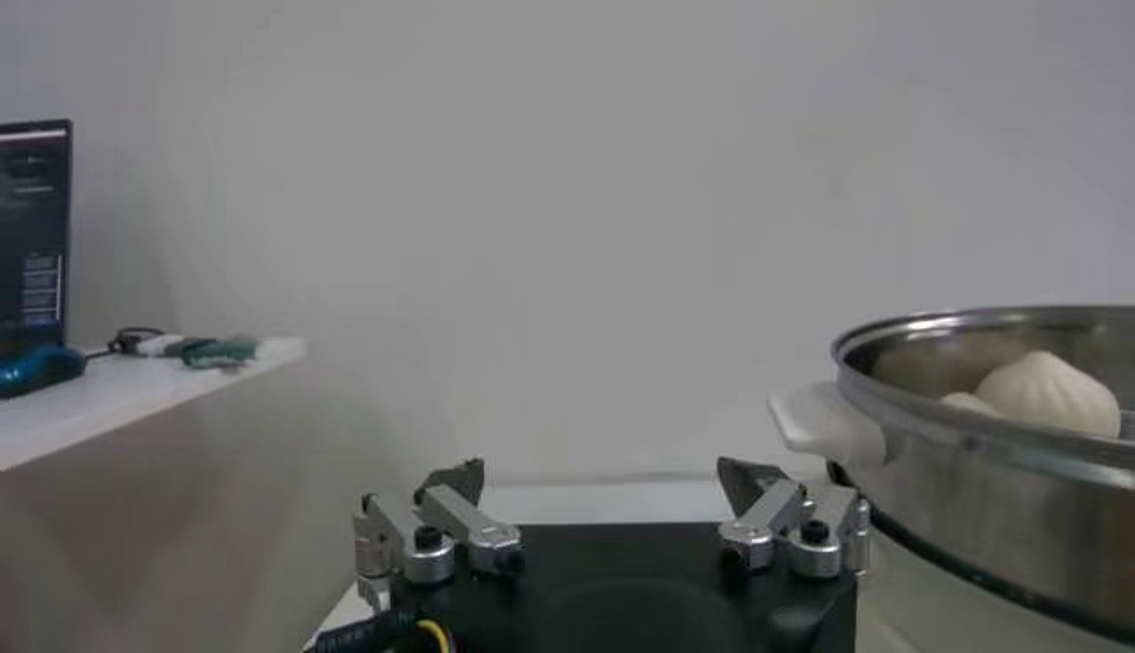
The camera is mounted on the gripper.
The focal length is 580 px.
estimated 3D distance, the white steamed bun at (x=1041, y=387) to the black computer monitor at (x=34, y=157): 37.3 inches.
